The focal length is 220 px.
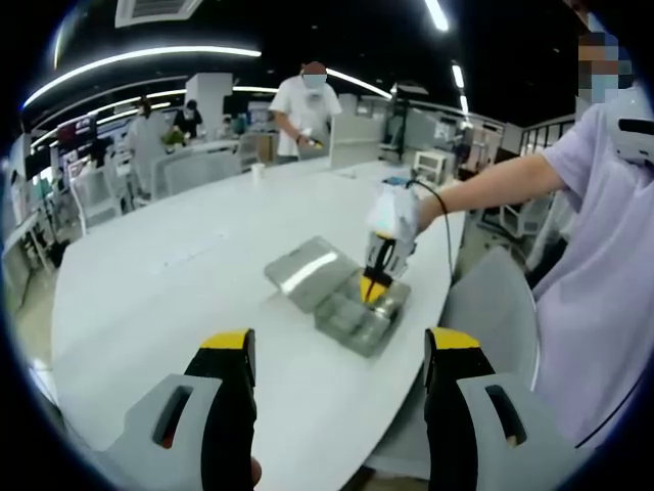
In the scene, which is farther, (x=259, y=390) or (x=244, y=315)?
(x=244, y=315)

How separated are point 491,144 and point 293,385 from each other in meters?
6.230

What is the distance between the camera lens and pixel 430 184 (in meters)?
1.213

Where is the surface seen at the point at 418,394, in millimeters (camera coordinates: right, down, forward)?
(129, 243, 258)

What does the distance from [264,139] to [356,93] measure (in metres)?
3.193

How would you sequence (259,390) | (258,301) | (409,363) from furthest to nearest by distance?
1. (258,301)
2. (409,363)
3. (259,390)

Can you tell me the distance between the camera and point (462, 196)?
12.94 inches

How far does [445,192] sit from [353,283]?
242 mm

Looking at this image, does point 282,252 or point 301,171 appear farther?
point 301,171

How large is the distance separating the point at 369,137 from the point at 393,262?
1.491 meters

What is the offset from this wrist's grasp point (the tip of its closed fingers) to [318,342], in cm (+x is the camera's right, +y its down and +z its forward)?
(-2.7, 12.2, 21.0)

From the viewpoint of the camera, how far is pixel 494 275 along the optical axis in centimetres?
33.9

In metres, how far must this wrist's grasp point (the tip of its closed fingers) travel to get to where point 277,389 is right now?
0.226

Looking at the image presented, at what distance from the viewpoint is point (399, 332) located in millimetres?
359

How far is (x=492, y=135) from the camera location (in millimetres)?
4099

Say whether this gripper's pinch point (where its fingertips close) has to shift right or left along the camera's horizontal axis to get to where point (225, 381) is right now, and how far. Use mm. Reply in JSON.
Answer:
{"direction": "left", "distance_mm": 37}

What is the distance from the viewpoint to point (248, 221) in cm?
68.2

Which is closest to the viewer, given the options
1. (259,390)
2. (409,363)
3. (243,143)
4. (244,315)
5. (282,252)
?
(259,390)

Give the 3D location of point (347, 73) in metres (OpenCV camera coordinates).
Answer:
(0.298, -4.130, 4.283)

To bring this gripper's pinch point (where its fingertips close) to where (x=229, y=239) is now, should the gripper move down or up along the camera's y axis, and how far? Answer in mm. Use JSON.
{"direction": "up", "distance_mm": 47}

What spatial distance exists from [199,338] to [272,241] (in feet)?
1.114

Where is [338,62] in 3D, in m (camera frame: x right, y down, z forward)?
(0.065, -4.138, 3.896)

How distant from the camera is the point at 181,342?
0.280 m

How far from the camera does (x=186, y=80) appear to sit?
3709mm

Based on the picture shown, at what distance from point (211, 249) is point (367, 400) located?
0.522 meters

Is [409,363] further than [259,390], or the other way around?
[409,363]

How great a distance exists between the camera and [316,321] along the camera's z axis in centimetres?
34.5
